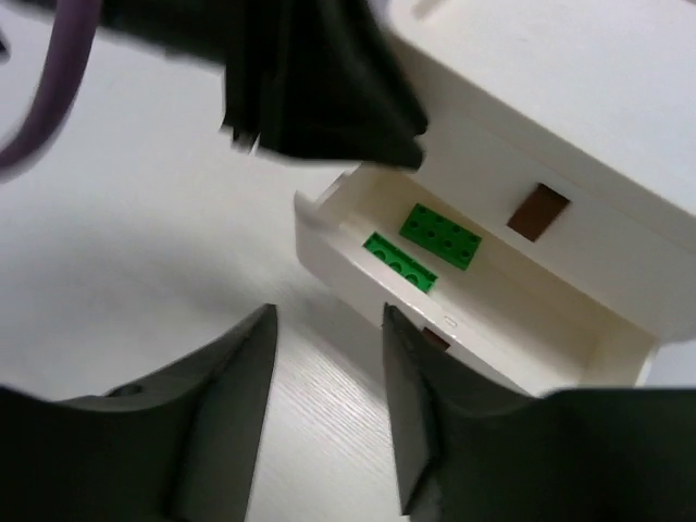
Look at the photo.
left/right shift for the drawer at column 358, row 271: right 0.5 inches
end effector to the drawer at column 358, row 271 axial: 3.8 inches
